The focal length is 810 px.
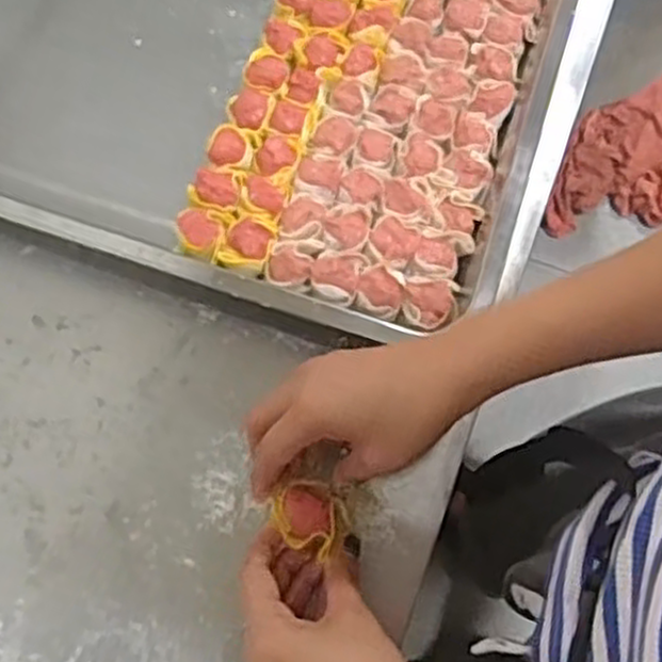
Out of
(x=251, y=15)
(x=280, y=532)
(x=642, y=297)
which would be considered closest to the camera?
(x=642, y=297)

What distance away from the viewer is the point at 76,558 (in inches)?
18.55

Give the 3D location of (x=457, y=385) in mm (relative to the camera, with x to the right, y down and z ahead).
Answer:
(60, 25, 398)

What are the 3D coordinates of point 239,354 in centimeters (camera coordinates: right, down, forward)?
(-5.8, 1.4, 50.7)

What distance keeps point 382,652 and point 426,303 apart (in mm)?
192

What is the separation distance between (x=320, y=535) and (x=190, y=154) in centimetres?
26.3

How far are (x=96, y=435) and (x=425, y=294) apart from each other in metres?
0.22

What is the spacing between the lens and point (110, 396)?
49.8 cm

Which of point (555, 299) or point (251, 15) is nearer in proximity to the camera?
point (555, 299)

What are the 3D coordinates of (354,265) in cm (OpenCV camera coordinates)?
(1.4, -4.1, 49.7)

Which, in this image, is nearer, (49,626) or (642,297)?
(642,297)

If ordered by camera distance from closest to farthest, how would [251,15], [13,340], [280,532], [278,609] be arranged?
1. [278,609]
2. [280,532]
3. [13,340]
4. [251,15]

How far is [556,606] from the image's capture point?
387 millimetres

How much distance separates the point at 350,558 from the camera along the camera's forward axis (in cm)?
44.9

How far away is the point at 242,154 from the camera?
0.51 metres

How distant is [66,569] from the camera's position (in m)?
0.47

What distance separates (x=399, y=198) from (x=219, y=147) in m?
0.12

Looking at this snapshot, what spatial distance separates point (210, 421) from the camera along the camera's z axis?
0.50m

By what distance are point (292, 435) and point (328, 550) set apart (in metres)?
0.07

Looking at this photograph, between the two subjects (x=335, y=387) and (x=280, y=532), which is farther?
(x=280, y=532)

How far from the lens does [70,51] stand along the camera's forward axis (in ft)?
1.86

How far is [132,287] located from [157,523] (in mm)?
150

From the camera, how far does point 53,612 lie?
1.517 ft
